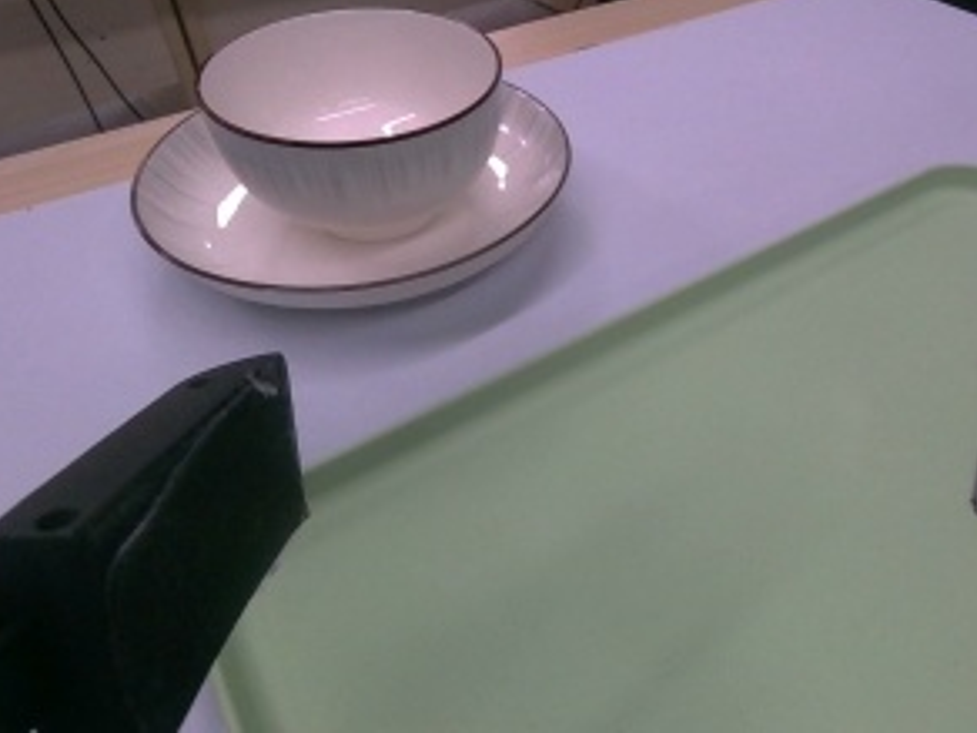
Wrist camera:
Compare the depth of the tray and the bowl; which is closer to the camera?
the tray
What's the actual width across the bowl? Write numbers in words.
four inches
